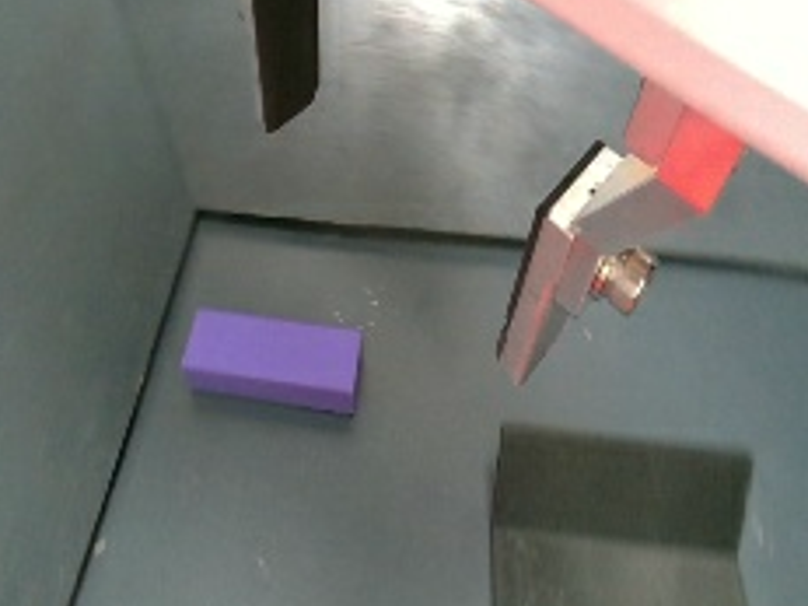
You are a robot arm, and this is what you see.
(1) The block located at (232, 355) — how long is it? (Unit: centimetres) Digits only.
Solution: 9.9
